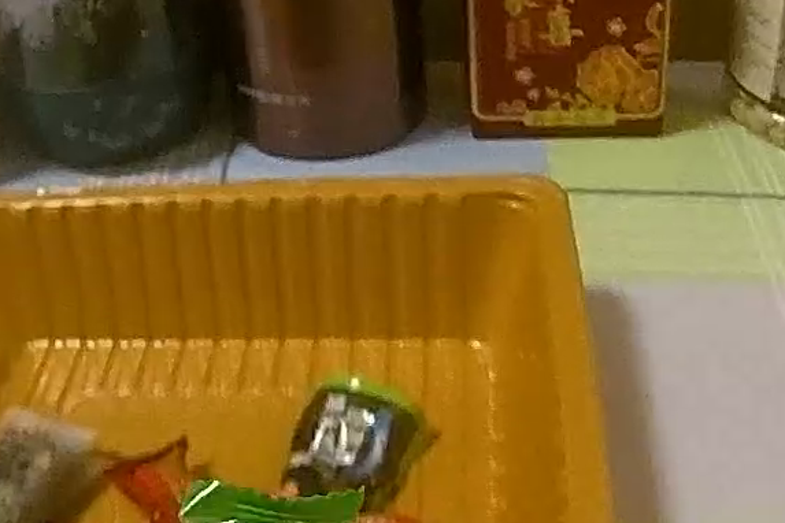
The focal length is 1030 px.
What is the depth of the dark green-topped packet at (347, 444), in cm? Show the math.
Real span ≈ 4.5 cm
Endpoints: (294, 426), (412, 467)
Apparent span = √((412 - 294)² + (467 - 426)²) = 125 px
Distance = focal length · real span / apparent span = 1030 · 4.5 / 125 = 37.1 cm
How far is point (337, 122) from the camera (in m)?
0.528
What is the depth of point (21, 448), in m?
0.373
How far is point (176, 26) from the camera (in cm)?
51.5
